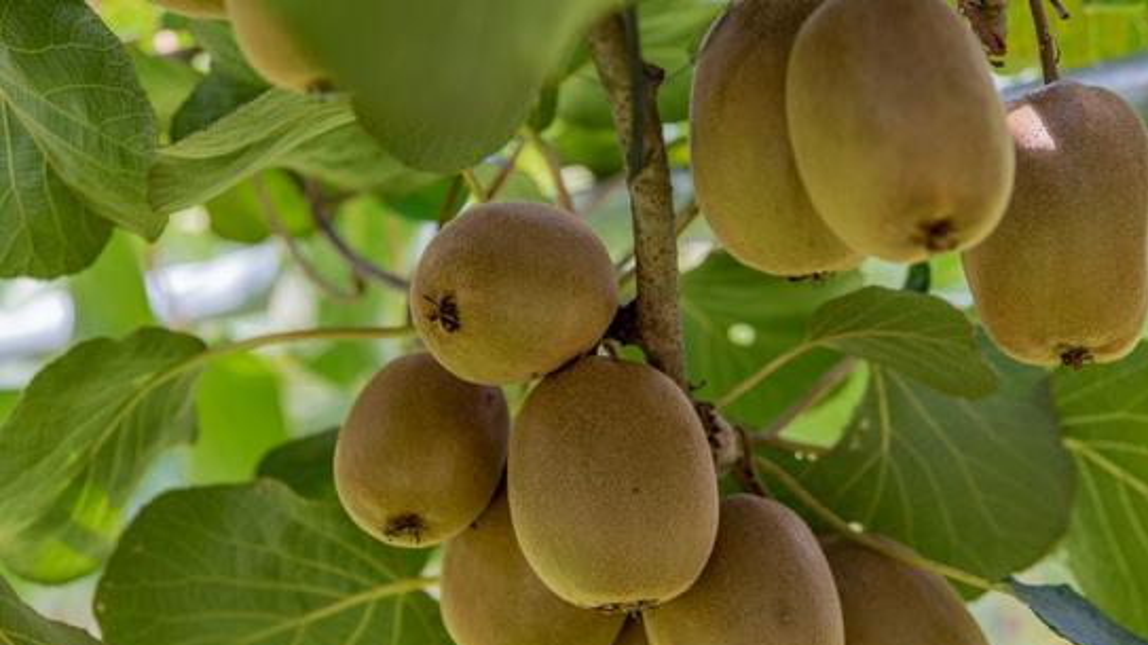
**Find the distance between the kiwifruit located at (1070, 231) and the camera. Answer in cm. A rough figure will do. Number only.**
55

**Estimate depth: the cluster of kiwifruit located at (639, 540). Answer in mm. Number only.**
546

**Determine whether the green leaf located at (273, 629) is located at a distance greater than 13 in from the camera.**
yes

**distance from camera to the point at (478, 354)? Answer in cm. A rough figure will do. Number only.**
56

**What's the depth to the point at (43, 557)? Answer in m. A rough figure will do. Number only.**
0.75

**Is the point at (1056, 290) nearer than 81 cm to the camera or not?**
yes

